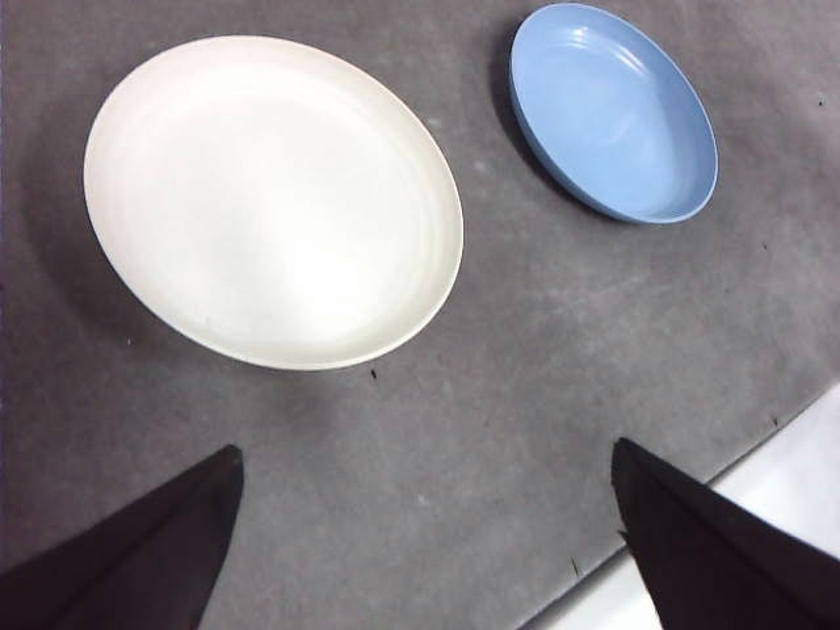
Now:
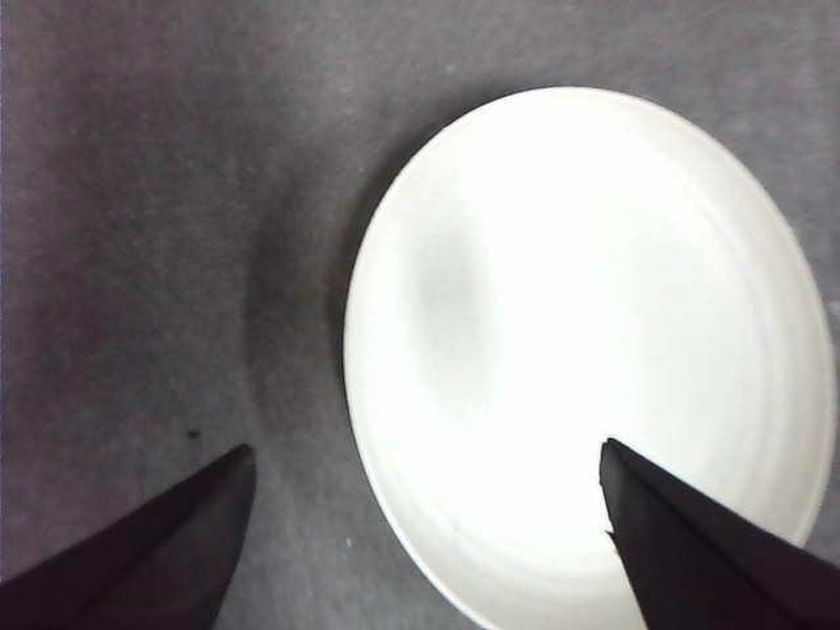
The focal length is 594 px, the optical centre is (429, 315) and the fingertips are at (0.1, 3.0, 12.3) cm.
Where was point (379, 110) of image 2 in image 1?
[102, 76]
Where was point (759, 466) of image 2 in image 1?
[430, 261]
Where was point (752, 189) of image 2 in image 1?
[388, 95]
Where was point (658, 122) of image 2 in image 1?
[311, 57]
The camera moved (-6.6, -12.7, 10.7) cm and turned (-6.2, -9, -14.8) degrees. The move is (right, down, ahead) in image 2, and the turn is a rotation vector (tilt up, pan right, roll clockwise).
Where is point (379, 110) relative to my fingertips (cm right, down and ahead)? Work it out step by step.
In image 1: (102, 76)
Lens distortion: small
Corrected for the turn = (102, 76) rotated by (6.2, 9, 14.8) degrees = (277, -49)
Shift in y = -49 - 110 = -159 px
Pixels from centre = -49 - 315 = -364 px
Depth = (focal length × move down - pixels from centre × move ahead) / shift = (594 × (-12.7) - (-364) × 10.7) / (-159) = (-7543.8 - (-3894.8)) / (-159) = -3649 / (-159) = 22.9 cm
Right of the camera = (x - centre x) × depth / focal length = (379 - 429) × 22.9 / 594 = -1.9 cm
Down from the camera = (y - centre y) × depth / focal length = (110 - 315) × 22.9 / 594 = -7.9 cm
Offset = (right, down, depth) - fingertips = (-1.9, -7.9, 22.9) - (0.1, 3.0, 12.3) = (-2.0, -10.9, 10.6) cm
Is that point where the fingertips would close? no
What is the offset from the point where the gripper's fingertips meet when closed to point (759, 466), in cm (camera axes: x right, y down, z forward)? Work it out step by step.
In image 1: (430, 261)
Lens distortion: small
Corrected for the turn = (430, 261) rotated by (6.2, 9, 14.8) degrees = (547, 209)
Shift in y = 209 - 466 = -257 px
Pixels from centre = 209 - 315 = -106 px
Depth = (focal length × move down - pixels from centre × move ahead) / shift = (594 × (-12.7) - (-106) × 10.7) / (-257) = (-7543.8 - (-1134.2)) / (-257) = -6409.6 / (-257) = 24.9 cm
Right of the camera = (x - centre x) × depth / focal length = (759 - 429) × 24.9 / 594 = 13.8 cm
Down from the camera = (y - centre y) × depth / focal length = (466 - 315) × 24.9 / 594 = 6.3 cm
Offset = (right, down, depth) - fingertips = (13.8, 6.3, 24.9) - (0.1, 3.0, 12.3) = (13.7, 3.3, 12.6) cm
Is that point where the fingertips would close? no
